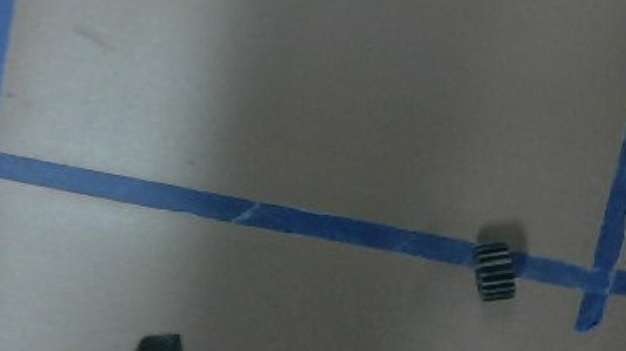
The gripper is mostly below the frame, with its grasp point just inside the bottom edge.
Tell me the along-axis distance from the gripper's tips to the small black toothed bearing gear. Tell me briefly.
Roughly 13.3 cm.
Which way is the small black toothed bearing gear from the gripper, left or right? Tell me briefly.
Going by the photo, right.
